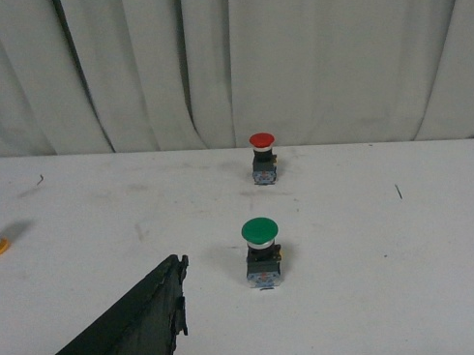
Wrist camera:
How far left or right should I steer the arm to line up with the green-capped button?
0.044 m left
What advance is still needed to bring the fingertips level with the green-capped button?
0.240 m
